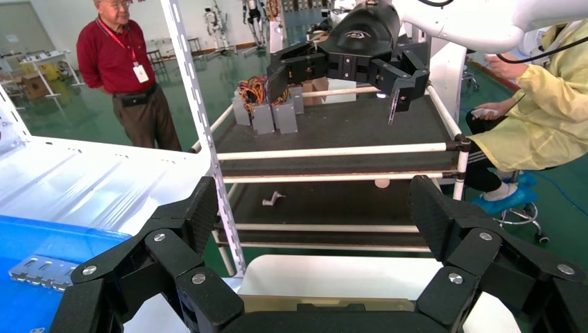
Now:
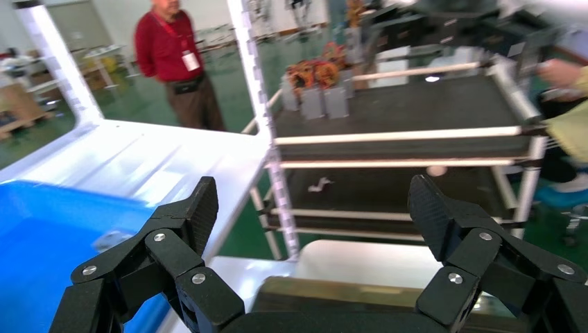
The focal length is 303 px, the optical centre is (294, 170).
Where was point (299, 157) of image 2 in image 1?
[250, 172]
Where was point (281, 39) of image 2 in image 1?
[239, 53]
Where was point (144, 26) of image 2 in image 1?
[89, 35]
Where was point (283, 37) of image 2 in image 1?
[240, 50]
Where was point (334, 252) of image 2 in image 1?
[279, 267]
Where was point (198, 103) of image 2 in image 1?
[149, 115]
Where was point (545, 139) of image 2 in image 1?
[467, 154]
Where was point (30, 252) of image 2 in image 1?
out of view
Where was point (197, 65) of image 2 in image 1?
[146, 77]
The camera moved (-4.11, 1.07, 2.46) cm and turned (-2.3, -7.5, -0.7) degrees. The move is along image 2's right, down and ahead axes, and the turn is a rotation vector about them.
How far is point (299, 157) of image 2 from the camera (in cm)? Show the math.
Match in image 1: (250, 172)
Lens distortion: small
Without the rotation = (250, 172) rotated by (2.3, 7.5, 0.7) degrees = (290, 160)
Parallax in x = 290 − 299 = -9 px, too small to triangulate
Depth by eye ≈ 128.7 cm
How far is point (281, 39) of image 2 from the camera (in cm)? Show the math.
Match in image 1: (239, 53)
Lens distortion: small
Without the rotation = (239, 53) rotated by (2.3, 7.5, 0.7) degrees = (280, 40)
Parallax in x = 280 − 281 = -1 px, too small to triangulate
Depth by eye ≈ 565.5 cm
